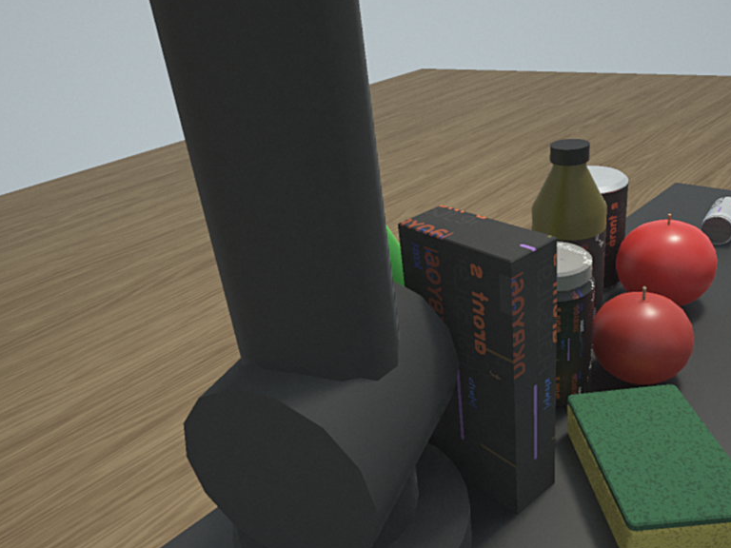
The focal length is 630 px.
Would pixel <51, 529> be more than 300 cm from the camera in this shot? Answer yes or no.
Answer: No
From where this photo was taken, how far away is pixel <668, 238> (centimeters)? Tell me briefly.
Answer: Roughly 54.9 cm.
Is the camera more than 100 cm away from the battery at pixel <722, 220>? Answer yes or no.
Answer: No
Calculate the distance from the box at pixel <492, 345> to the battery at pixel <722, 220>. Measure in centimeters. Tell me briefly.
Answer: roughly 45.2 cm
